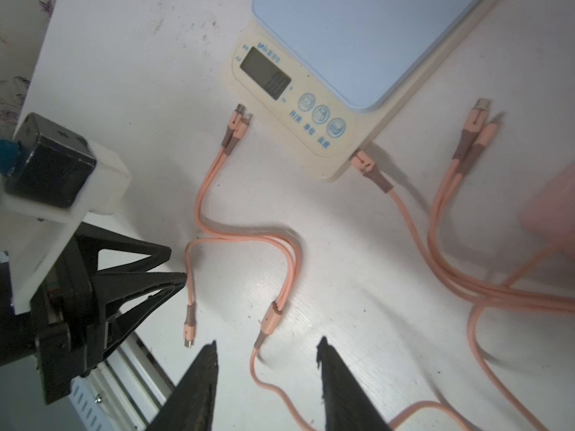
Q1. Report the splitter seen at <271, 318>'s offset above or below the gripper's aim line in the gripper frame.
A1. 7.0 cm down

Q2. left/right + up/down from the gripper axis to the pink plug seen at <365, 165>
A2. 6.7 cm right, then 4.4 cm up

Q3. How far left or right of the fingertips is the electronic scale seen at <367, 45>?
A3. 6.2 cm right

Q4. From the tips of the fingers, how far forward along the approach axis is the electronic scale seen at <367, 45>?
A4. 11.9 cm

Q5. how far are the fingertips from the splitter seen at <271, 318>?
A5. 11.0 cm

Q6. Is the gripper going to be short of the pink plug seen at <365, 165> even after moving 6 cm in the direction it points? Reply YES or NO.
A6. YES

